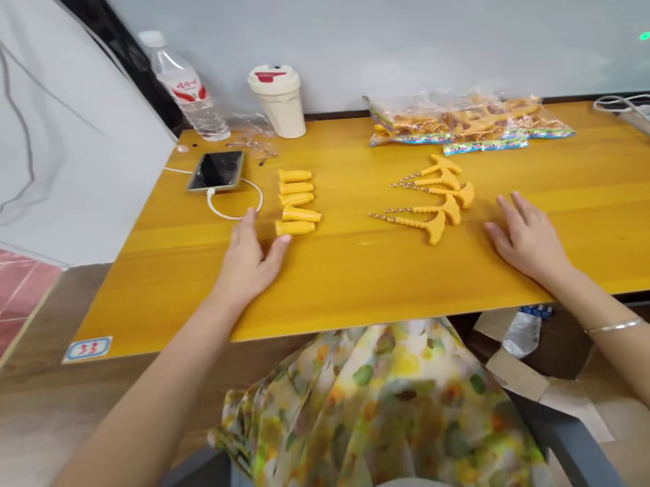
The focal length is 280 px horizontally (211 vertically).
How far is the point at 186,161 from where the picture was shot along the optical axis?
0.568 metres

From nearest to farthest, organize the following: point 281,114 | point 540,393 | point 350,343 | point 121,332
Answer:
1. point 121,332
2. point 350,343
3. point 281,114
4. point 540,393

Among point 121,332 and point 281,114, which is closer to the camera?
point 121,332

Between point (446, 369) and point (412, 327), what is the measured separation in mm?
91

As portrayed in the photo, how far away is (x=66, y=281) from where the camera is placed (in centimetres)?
134.1

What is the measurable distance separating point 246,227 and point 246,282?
0.295 ft

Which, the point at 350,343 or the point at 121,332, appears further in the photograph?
the point at 350,343

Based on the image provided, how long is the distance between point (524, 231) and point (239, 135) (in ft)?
1.959

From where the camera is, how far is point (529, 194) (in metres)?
0.406

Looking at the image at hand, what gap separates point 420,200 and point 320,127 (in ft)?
1.163

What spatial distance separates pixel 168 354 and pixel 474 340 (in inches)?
36.36

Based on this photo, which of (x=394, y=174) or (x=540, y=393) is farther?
(x=540, y=393)

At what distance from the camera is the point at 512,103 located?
52.1 cm

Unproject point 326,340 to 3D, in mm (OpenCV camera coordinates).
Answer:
(8, 249, 574)

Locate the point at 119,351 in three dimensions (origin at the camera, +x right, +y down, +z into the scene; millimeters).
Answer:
(-236, 165, 386)

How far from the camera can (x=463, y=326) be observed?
0.907 meters

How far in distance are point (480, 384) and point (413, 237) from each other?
12.77 inches

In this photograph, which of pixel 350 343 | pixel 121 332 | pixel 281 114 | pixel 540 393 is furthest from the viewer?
pixel 540 393

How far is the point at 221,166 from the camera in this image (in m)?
0.638

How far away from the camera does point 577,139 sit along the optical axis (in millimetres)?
469

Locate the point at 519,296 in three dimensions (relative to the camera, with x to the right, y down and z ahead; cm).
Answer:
(25.2, 9.2, 33.3)

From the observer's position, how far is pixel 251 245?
358mm

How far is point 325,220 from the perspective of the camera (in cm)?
43.5
